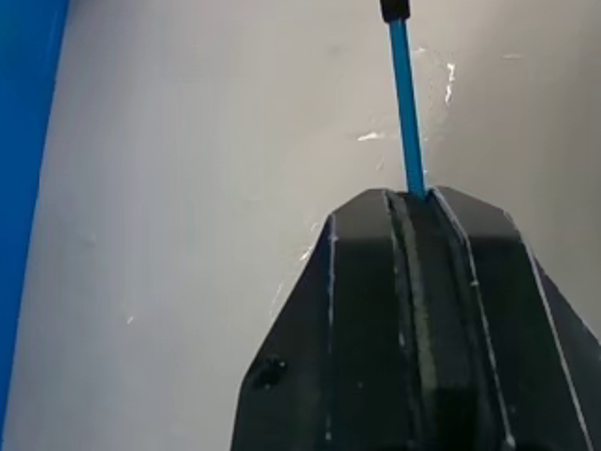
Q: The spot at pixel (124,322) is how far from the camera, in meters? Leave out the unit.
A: 0.238
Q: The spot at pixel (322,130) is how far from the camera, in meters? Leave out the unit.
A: 0.258
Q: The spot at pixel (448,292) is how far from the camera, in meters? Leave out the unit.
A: 0.066
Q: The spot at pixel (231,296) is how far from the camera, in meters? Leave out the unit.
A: 0.234
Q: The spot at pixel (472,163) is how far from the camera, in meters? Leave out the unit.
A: 0.240
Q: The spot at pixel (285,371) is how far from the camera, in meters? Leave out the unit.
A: 0.063
